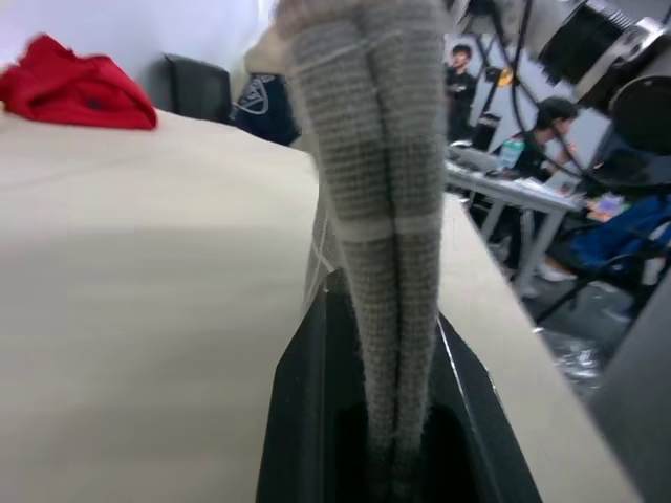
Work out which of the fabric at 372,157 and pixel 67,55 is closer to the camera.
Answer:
fabric at 372,157
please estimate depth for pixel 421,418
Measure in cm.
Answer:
5.8
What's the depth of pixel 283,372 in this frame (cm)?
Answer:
6.6
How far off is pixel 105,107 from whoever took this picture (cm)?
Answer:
55.4
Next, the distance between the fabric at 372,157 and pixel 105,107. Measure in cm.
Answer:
61.5
